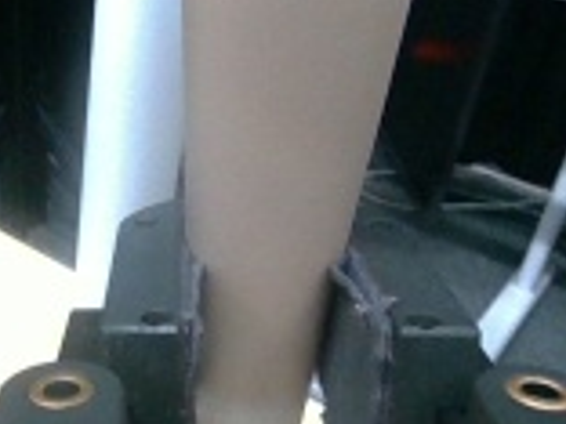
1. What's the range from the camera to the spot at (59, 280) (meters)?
Estimated at 0.596 m.
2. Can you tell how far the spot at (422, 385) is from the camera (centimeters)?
It's roughly 7.7 cm from the lens.
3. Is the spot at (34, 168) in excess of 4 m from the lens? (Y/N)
N.
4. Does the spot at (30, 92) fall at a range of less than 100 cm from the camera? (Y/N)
N.
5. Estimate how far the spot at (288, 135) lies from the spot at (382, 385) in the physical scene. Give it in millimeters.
About 26 mm, straight-line.
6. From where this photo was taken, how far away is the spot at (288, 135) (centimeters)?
The depth is 7.7 cm.
